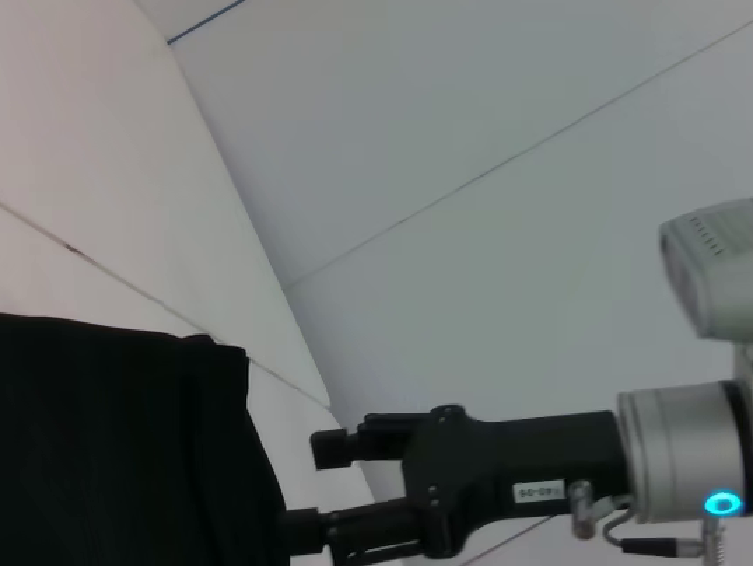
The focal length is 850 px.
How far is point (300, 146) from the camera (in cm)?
101.6
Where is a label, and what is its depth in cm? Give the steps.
Pixel: (539, 491)
Edges: (514, 494), (564, 489)
Size in pixels = √((564 − 514)² + (494 − 489)²) = 50 px
Real size ≈ 2.4 cm
Depth = focal length × real size ÷ size in pixels = 850 × 2.4 ÷ 50 = 40.8 cm
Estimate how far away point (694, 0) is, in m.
0.954
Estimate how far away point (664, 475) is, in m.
0.389
